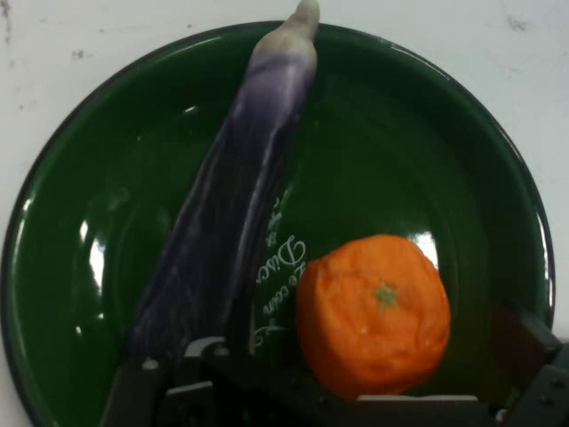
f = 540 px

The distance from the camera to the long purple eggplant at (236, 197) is twenty-two centimetres.
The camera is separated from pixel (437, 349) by nineteen centimetres.
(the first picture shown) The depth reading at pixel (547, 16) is twenty-nine centimetres.
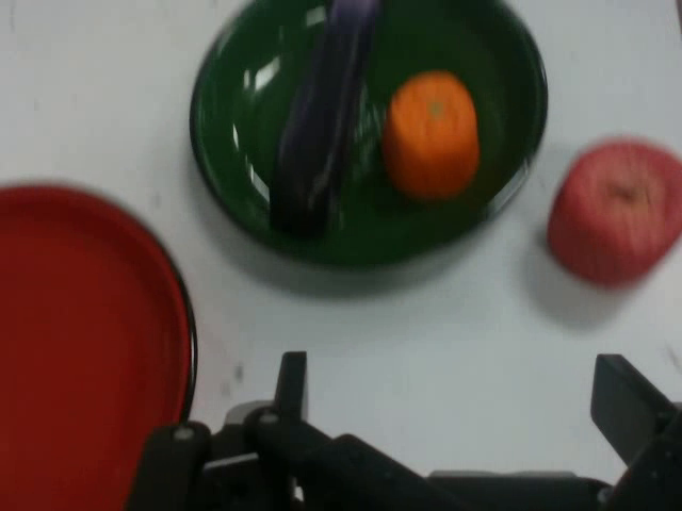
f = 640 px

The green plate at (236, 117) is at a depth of forty-three centimetres.
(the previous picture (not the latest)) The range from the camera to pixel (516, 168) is twenty-three centimetres.
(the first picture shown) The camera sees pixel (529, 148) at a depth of twenty-six centimetres.
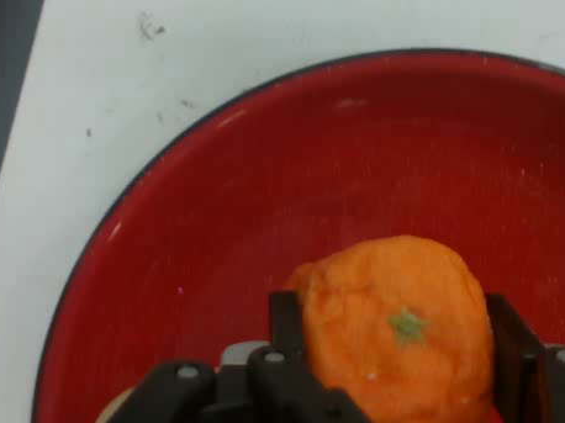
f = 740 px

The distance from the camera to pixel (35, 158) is thirty-two centimetres.
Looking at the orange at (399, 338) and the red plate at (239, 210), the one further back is the red plate.
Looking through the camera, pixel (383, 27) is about thirty-one centimetres away.
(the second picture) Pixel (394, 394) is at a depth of thirty-six centimetres.
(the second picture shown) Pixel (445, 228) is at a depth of thirty-seven centimetres.
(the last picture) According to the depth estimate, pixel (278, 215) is twenty-eight centimetres from the camera.
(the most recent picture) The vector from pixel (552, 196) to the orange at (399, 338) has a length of thirteen centimetres.
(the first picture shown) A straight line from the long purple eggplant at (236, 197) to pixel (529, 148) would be fifteen centimetres long.
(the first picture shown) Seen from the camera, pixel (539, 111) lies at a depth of twenty-seven centimetres.
